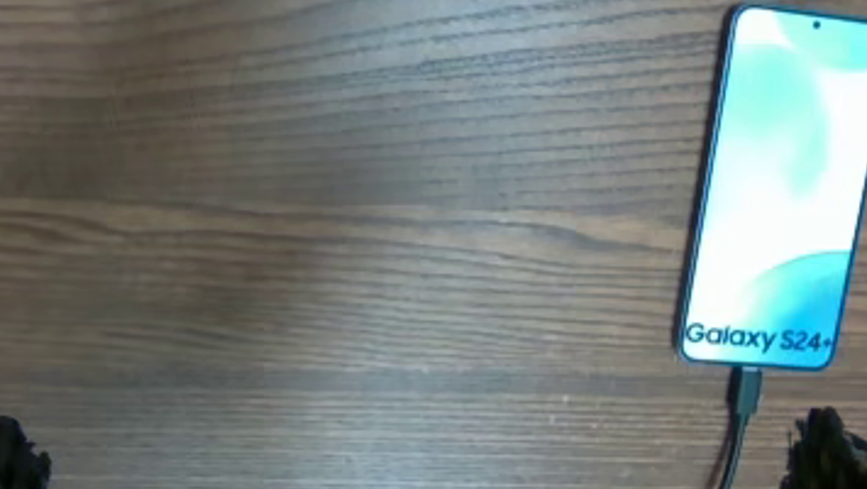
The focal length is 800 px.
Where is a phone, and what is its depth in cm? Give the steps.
Position in the image: (807, 59)
Edges: (756, 366), (815, 14)
Apparent size = √((815 - 756)² + (366 - 14)²) = 357 px
True size ≈ 15.5 cm
Distance from the camera = focal length · true size / apparent size = 800 · 15.5 / 357 = 34.7 cm
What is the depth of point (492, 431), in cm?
35.5
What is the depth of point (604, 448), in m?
0.363
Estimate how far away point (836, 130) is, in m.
0.343
